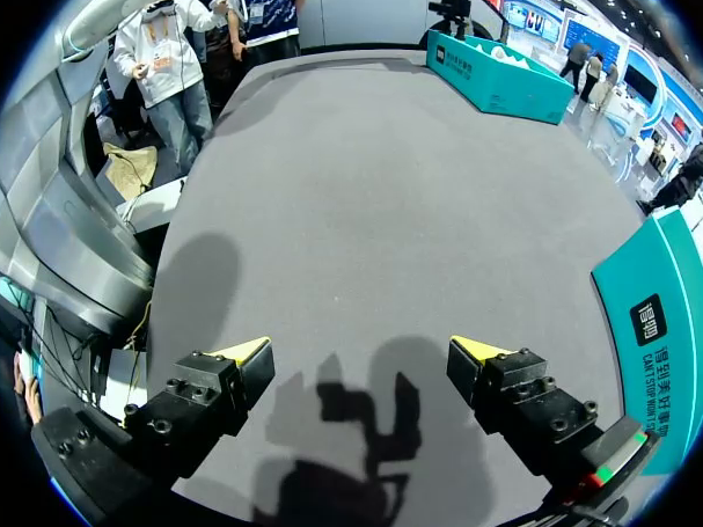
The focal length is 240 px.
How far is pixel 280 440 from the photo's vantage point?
0.178 m

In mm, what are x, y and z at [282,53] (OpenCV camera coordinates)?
(-474, -1358, 1118)

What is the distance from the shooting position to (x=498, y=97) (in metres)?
0.379

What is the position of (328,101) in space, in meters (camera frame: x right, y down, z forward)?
(-0.054, -0.352, 0.450)

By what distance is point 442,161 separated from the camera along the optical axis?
1.095 feet

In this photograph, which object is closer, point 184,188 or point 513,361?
point 513,361

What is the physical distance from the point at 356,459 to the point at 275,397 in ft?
0.310

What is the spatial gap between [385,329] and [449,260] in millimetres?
106

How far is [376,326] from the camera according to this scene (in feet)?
0.749

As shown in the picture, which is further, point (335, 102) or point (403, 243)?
point (335, 102)

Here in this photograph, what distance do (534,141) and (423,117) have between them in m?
0.256

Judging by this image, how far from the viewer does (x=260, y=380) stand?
0.097m

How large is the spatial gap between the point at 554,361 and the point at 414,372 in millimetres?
167

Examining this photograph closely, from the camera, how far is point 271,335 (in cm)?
22.9

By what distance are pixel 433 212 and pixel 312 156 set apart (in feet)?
0.666

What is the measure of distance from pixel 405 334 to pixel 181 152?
56.00 inches

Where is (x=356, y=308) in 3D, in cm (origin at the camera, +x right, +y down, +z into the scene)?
(0.4, 4.4, 23.8)

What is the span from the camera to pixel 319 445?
17.6 centimetres

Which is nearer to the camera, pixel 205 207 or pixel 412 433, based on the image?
pixel 412 433

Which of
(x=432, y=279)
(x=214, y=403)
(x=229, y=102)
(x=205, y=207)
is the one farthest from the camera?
(x=229, y=102)

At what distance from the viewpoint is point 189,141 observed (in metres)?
1.021

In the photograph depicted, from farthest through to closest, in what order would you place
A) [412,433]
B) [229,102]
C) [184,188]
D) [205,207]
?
[229,102] → [184,188] → [205,207] → [412,433]

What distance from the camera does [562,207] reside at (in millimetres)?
283
